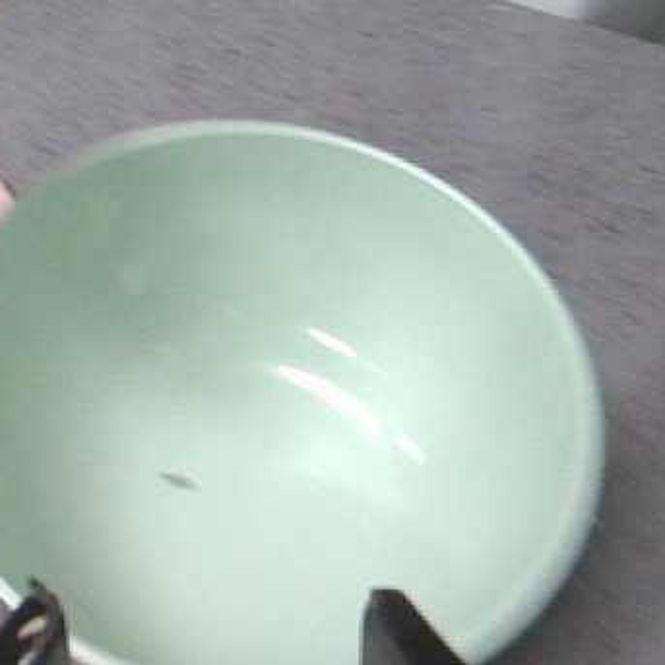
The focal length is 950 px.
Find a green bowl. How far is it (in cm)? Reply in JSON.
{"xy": [247, 379], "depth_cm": 37.2}
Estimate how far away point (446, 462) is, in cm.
32.9
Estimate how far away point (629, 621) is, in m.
0.339
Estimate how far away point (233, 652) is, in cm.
29.9
